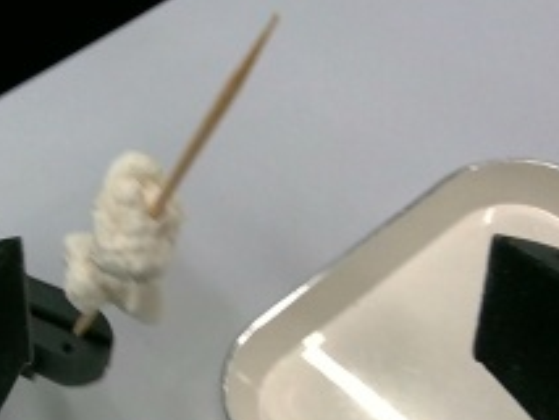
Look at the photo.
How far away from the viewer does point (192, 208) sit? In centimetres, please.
29.1 cm

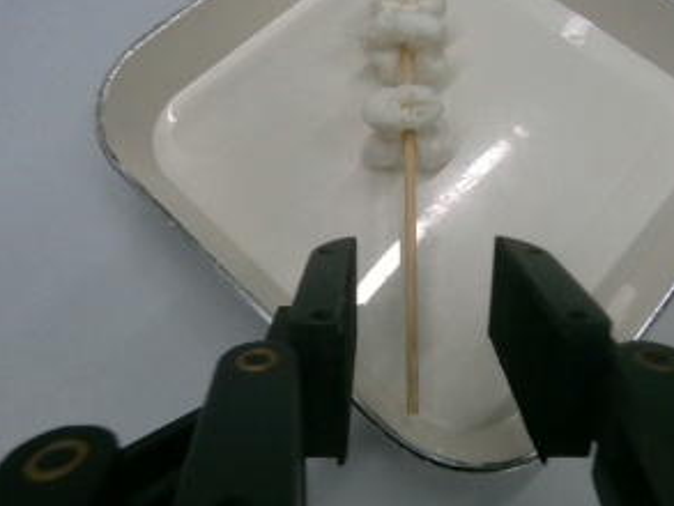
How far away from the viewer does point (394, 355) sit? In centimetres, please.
12.7 cm

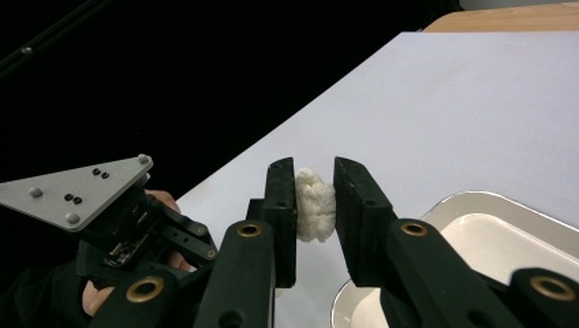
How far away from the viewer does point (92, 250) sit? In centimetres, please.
19.6 cm

